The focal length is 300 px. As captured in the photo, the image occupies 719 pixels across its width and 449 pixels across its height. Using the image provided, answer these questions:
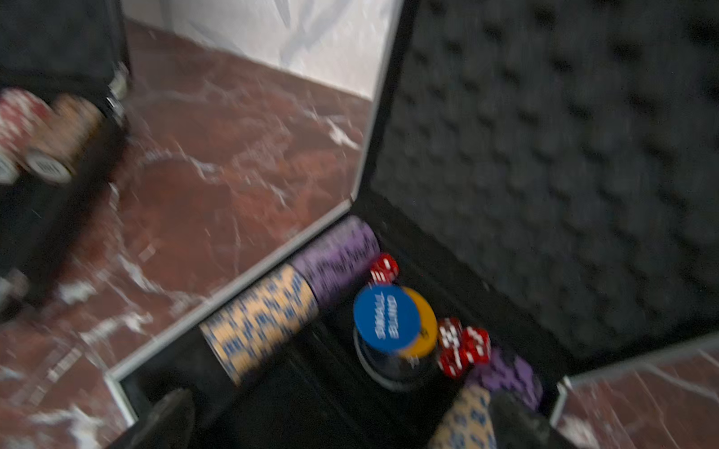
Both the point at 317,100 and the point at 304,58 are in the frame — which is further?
the point at 304,58

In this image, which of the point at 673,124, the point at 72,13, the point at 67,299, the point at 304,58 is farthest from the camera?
the point at 304,58

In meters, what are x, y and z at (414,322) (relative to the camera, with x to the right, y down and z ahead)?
(0.039, 0.067, 0.222)

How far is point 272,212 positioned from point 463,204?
0.173 meters

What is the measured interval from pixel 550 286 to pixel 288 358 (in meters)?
0.178

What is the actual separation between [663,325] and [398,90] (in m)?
0.190

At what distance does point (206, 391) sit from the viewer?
175 mm

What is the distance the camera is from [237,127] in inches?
13.83

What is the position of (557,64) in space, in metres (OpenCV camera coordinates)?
(0.088, -0.067, 0.144)

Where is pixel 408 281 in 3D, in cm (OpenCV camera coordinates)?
(3.8, 4.3, 24.6)

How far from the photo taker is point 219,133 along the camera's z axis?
0.339 meters

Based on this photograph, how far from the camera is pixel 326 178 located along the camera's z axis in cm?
33.3

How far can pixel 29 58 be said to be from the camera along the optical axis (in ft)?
0.873

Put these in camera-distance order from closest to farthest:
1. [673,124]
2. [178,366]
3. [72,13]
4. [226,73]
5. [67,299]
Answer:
[673,124] < [178,366] < [67,299] < [72,13] < [226,73]

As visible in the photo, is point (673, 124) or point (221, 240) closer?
point (673, 124)

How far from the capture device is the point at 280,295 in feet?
0.643

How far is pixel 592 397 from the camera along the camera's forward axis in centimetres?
25.2

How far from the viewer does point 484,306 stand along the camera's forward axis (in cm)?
23.1

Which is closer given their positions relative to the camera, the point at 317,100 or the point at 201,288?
the point at 201,288

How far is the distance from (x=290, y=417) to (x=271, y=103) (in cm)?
34.1

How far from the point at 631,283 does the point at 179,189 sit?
34.2 cm

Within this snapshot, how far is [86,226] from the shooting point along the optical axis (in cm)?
23.9

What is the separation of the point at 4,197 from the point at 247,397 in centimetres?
25.1
